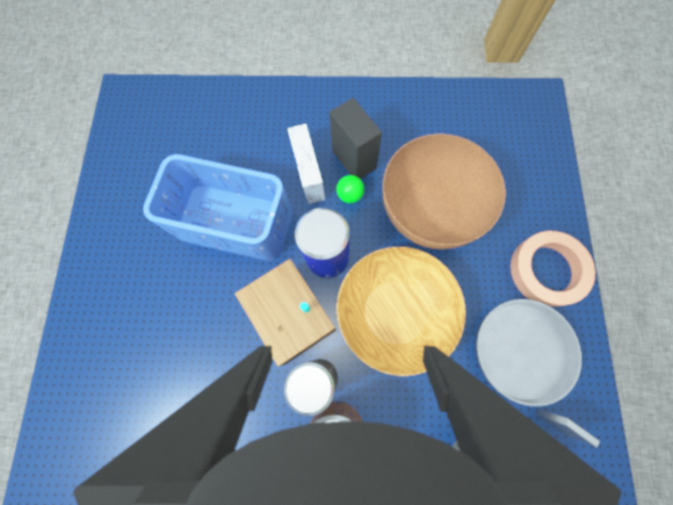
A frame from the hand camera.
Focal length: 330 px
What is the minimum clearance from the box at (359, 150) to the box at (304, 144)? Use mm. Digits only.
34
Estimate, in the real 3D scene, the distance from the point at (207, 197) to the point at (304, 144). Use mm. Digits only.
183
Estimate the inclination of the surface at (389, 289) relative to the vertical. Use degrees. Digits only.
90
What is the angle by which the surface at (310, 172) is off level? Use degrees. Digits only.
0
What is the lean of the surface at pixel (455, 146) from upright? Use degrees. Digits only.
10
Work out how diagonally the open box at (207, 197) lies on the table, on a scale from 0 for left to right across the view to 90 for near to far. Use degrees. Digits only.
14
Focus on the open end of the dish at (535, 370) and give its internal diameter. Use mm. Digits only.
139
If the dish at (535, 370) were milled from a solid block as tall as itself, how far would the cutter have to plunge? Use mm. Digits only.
18
